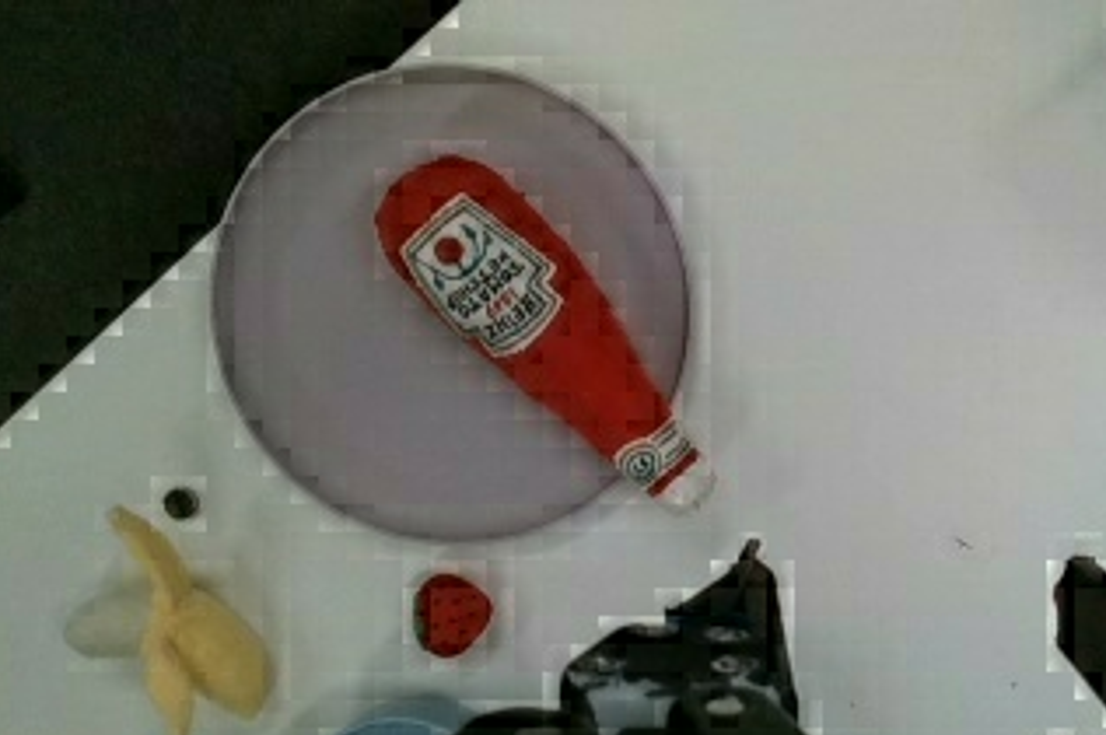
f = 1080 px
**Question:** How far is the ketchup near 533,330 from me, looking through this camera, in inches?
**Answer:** 20.8 in

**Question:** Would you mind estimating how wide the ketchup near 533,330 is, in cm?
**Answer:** 6.1 cm

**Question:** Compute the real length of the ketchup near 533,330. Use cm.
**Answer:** 21.7 cm

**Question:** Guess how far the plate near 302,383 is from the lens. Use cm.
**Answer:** 56.2 cm

